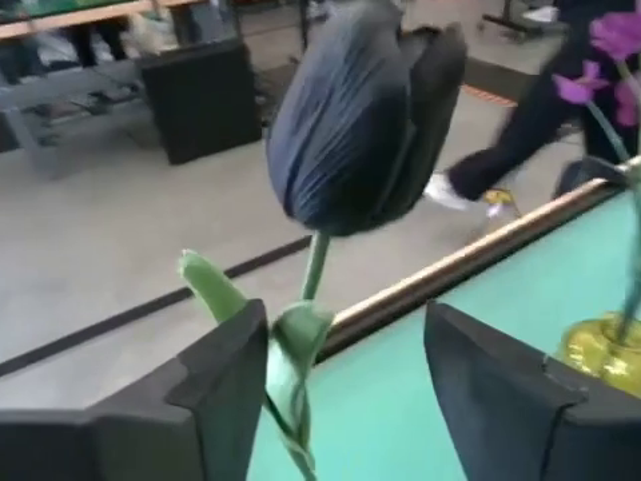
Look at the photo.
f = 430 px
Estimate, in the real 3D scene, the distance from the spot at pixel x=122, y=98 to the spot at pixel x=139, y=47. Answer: about 40 centimeters
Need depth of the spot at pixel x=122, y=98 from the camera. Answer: about 279 centimeters
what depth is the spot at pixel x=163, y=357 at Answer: about 152 centimeters
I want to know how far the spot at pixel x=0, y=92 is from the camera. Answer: about 224 centimeters
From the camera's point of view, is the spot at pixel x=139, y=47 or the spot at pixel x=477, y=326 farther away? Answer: the spot at pixel x=139, y=47
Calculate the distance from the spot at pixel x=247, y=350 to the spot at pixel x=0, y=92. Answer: about 286 centimeters
